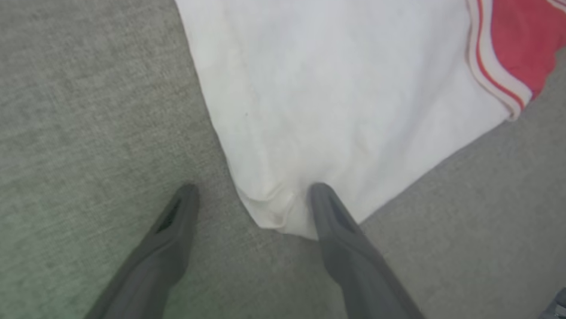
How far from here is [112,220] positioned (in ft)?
0.276

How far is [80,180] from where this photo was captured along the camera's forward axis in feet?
0.272

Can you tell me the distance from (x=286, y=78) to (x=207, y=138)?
0.113 feet

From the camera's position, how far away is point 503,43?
137 millimetres

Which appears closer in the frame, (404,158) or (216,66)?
(216,66)

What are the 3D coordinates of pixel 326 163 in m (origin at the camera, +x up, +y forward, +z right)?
(-0.002, 0.106, 0.016)

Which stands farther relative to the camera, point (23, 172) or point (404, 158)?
point (404, 158)

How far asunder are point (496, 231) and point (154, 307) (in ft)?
0.464

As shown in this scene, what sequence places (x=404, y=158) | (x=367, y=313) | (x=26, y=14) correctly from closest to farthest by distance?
(x=367, y=313) → (x=26, y=14) → (x=404, y=158)

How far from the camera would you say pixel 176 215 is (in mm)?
82

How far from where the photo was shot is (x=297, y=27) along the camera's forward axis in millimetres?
106

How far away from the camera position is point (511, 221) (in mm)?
134

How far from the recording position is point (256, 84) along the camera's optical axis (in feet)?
0.327

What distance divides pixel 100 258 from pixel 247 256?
4.5cm

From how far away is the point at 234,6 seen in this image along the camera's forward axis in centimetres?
9.9

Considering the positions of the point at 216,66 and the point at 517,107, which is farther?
the point at 517,107

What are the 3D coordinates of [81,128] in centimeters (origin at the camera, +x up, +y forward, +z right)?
(0.9, 8.5, -6.0)

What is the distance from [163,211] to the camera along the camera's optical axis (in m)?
0.085

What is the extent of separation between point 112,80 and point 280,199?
0.065 m

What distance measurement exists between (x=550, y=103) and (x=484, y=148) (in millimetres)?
53

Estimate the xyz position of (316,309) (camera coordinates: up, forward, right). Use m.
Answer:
(-0.053, 0.102, 0.012)

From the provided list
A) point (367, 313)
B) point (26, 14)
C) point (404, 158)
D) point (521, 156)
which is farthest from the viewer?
point (521, 156)

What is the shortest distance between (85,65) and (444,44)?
13.7 centimetres
